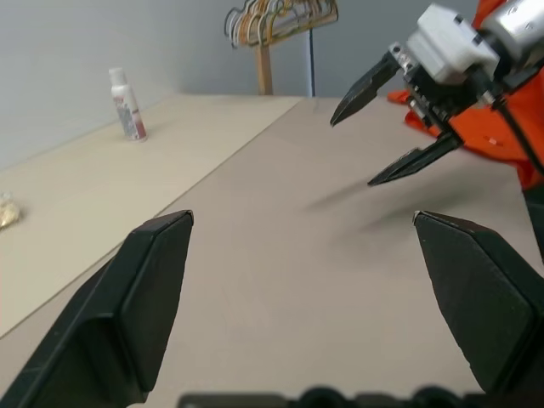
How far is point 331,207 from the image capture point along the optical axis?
368 millimetres

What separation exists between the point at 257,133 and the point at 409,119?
0.858ft

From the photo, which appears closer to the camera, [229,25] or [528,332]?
[528,332]

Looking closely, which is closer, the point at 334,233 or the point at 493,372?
the point at 493,372

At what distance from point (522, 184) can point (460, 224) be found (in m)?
0.405

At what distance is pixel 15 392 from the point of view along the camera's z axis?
0.050 meters

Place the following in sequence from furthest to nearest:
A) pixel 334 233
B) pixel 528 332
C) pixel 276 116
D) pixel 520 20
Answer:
pixel 276 116 > pixel 334 233 > pixel 520 20 > pixel 528 332

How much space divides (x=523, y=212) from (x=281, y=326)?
267mm

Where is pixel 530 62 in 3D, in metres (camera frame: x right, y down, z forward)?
(0.197, -0.107, 0.251)

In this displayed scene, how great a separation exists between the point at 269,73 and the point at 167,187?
0.527m

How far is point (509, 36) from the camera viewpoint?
0.240 m

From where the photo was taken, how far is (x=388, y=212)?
0.346 meters

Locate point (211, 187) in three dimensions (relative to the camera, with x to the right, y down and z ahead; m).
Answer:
(-0.079, -0.022, 0.447)

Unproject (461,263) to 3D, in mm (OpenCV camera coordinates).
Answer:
(45, 14, 78)

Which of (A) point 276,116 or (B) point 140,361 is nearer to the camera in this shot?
(B) point 140,361

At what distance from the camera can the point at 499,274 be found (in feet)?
0.218

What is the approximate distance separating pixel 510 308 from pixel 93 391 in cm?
7.9

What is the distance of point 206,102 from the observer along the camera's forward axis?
83.6 centimetres

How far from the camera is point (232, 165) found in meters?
0.500

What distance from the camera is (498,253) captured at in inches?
2.77

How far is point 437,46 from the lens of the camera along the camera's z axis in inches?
9.21

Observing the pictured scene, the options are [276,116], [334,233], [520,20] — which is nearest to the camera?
[520,20]

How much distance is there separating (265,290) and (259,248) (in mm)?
54
